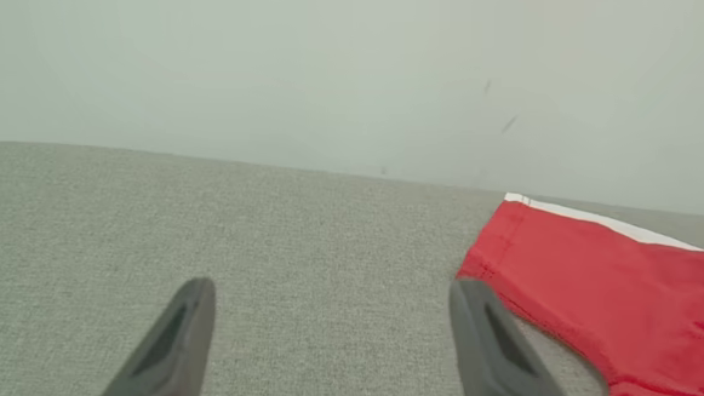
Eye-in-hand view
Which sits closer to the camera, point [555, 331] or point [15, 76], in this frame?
point [555, 331]

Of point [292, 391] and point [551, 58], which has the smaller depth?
point [292, 391]

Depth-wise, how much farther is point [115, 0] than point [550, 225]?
~144 mm

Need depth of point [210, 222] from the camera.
~330 mm

